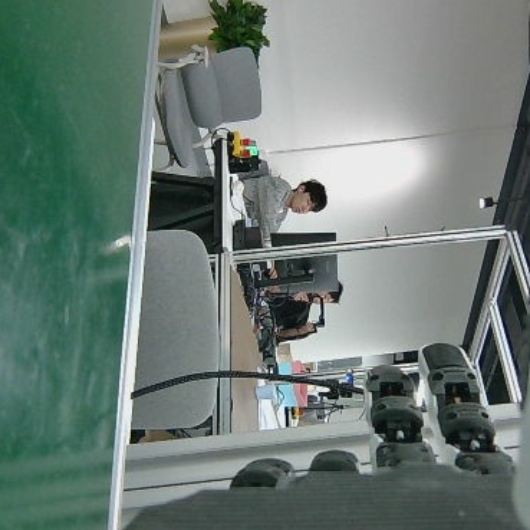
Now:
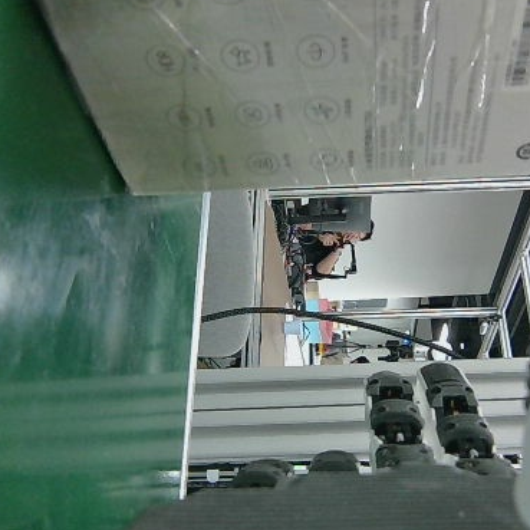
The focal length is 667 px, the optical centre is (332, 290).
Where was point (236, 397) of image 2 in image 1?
[184, 469]
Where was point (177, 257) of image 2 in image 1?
[97, 320]
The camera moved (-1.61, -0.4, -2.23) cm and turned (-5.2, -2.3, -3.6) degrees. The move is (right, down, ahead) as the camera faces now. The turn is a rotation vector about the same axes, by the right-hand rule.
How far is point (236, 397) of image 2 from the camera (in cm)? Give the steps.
Match in image 1: (184, 469)
Lens distortion: small
Corrected for the turn = (184, 469) rotated by (5.2, 2.3, 3.6) degrees = (206, 396)
Disparity in x = 206 − 236 = -30 px
Pixels from centre = 206 − 332 = -126 px
Depth = (focal length × move right − pixels from centre × move ahead) / disparity = (667 × (-1.61) − (-126) × (-2.23)) / (-30) = (-1073.87 − 280.98) / (-30) = -1354.85 / (-30) = 45.2 cm
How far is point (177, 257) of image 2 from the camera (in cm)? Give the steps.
Match in image 1: (97, 320)
Lens distortion: small
Corrected for the turn = (97, 320) rotated by (5.2, 2.3, 3.6) degrees = (127, 246)
Disparity in x = 127 − 177 = -50 px
Pixels from centre = 127 − 332 = -205 px
Depth = (focal length × move right − pixels from centre × move ahead) / disparity = (667 × (-1.61) − (-205) × (-2.23)) / (-50) = (-1073.87 − 457.15) / (-50) = -1531.02 / (-50) = 30.6 cm
